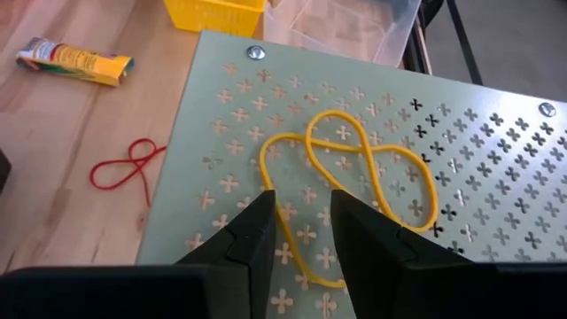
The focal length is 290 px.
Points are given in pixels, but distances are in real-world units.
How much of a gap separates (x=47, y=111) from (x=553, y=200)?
37.9 centimetres

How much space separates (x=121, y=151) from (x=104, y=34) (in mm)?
148

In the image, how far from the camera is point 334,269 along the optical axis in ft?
0.344

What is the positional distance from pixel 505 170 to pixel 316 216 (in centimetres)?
10.2

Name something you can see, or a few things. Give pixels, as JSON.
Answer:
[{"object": "yellow rubber band", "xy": [370, 168]}]

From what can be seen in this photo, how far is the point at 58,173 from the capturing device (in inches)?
9.68

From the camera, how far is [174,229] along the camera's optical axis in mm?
100

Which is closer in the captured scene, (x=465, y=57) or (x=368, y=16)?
(x=368, y=16)

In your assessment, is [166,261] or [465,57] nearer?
[166,261]

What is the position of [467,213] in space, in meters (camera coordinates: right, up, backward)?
(0.081, -0.025, -0.126)

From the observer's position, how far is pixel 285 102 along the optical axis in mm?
132

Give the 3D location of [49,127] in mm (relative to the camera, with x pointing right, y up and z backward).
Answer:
(-213, 28, -261)

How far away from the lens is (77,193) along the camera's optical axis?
242 millimetres

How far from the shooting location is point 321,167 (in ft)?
0.389

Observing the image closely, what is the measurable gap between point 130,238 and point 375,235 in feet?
0.740

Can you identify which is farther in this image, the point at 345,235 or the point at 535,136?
the point at 535,136

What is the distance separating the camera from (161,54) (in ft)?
1.046

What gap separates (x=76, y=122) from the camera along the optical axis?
0.268m
